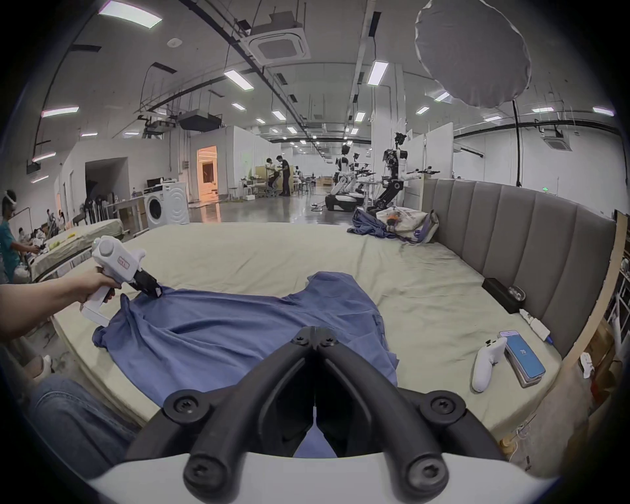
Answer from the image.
(1) I'm trying to tell which is farther from the camera, the spot at x=213, y=177 or the spot at x=376, y=296.
Solution: The spot at x=213, y=177
(2) What's the distance from my viewpoint to the spot at x=208, y=177?
Solution: 6313 millimeters
(3) Locate any shirt with one point. (Use "missing" if it's out of view.)
Solution: x=238, y=326
